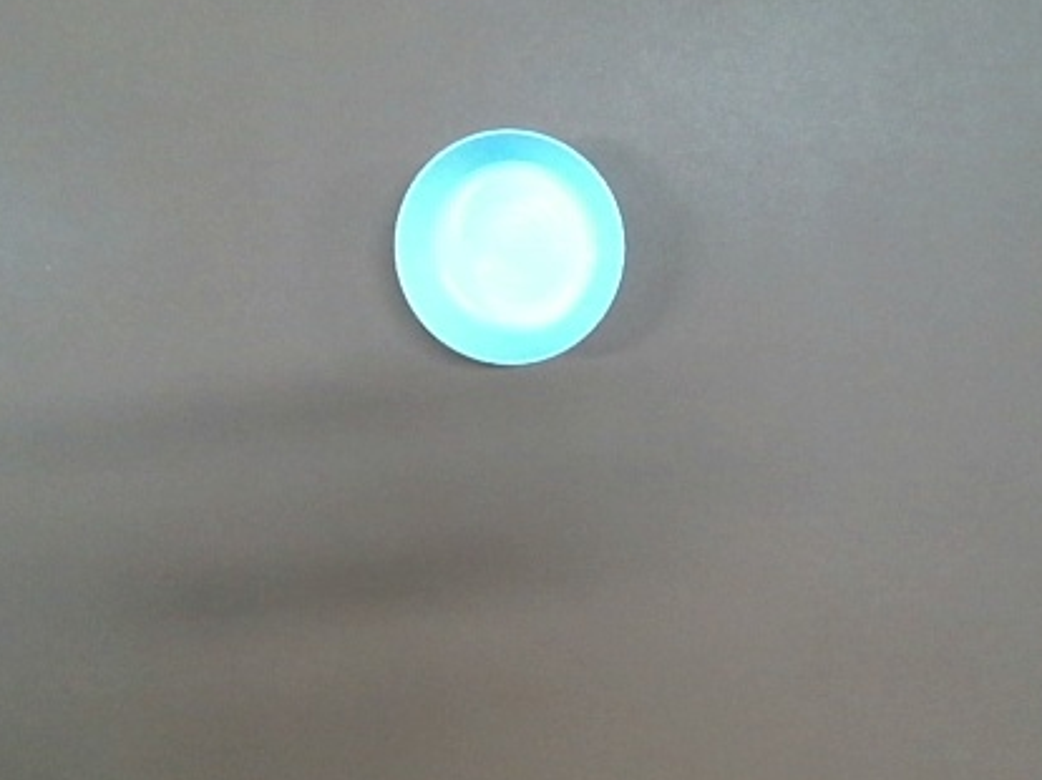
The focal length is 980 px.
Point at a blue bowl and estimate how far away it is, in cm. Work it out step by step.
Position in the image: (509, 245)
Endpoints: (509, 129), (509, 366)
Apparent size = 366 - 129 = 237 px
Actual size ≈ 12.6 cm
Distance = focal length × actual size / apparent size = 980 × 12.6 / 237 = 52.1 cm
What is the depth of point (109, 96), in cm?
53.2
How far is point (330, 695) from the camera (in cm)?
62.2
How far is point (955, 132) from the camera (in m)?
0.53
